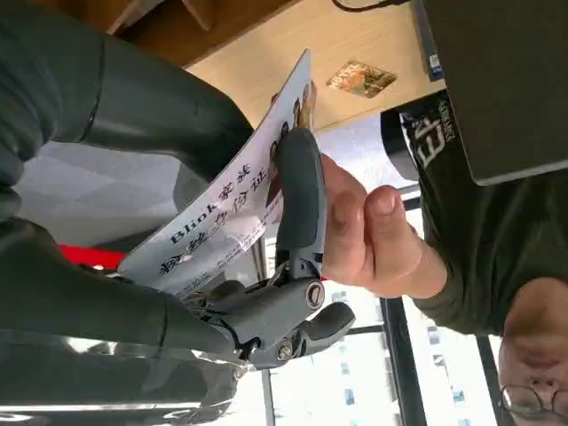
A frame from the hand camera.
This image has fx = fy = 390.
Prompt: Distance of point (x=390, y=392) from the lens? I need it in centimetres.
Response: 292.4 centimetres.

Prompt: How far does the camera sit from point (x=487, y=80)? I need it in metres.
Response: 0.206 metres.

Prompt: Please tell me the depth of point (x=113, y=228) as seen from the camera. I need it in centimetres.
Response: 306.0 centimetres.

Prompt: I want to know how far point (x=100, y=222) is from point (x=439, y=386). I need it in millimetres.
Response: 2778 millimetres.

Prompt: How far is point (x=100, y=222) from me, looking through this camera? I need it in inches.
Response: 113.8 inches.

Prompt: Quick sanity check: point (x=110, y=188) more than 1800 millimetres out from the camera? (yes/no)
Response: Yes.

